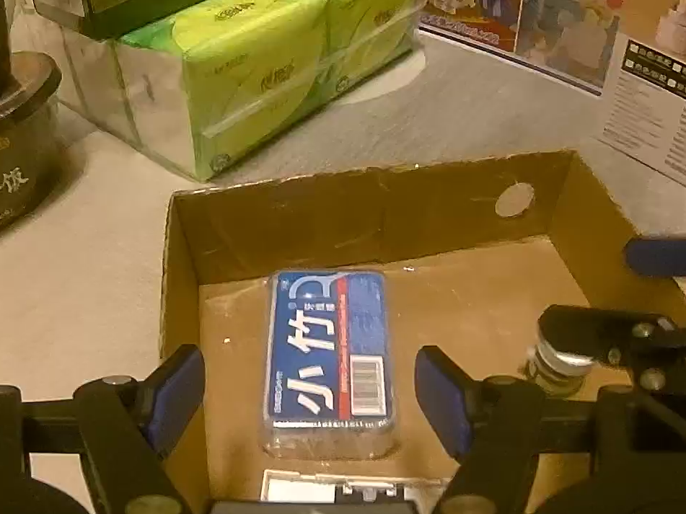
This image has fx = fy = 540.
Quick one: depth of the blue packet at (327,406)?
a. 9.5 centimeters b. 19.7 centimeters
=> b.
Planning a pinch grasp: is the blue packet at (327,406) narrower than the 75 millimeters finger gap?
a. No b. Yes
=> b.
